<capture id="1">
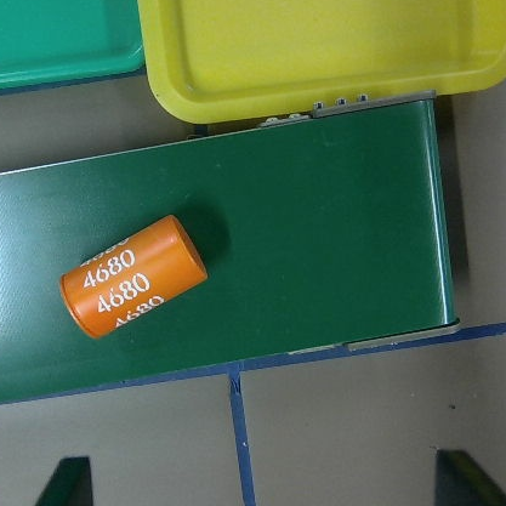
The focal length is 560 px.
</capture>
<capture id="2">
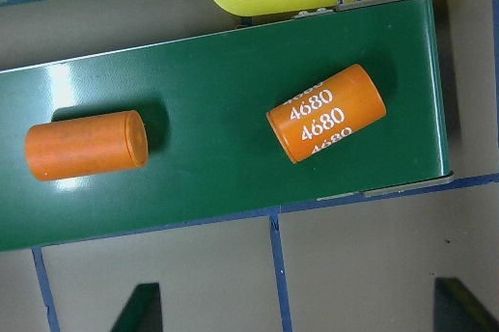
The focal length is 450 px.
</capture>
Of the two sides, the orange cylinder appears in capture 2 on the left.
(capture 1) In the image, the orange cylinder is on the left.
